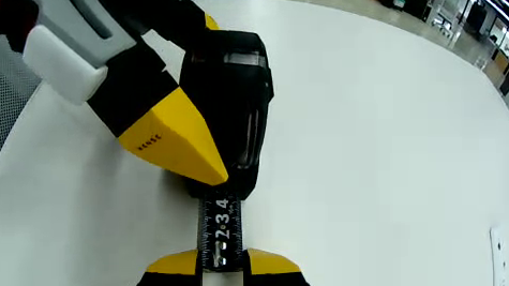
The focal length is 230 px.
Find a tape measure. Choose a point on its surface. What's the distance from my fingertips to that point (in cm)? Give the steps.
Where the fingertips would meet: at (232, 247), depth ≈ 12.5 cm
Tape measure: at (220, 240), depth ≈ 11.4 cm
Forward = object depth - fingertip depth = 11.4 - 12.5 = -1.1 cm
Right of the fingertips ≈ -0.7 cm
Down from the fingertips ≈ -1.0 cm
Total distance = √(forward² + right² + down²) = √((-1.1)² + (-0.7)² + (-1.0)²) = 1.6 cm
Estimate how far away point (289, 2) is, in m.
0.35
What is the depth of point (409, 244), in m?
0.12
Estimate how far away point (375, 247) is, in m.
0.12
